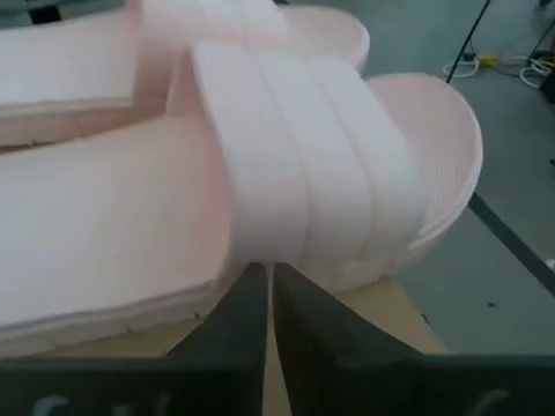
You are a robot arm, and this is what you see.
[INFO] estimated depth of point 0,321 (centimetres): 10.4
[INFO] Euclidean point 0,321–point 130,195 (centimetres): 5.7
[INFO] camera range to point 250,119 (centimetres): 11.2
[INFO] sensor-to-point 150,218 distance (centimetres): 12.6
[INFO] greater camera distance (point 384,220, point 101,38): point 101,38
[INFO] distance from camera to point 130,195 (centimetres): 13.2
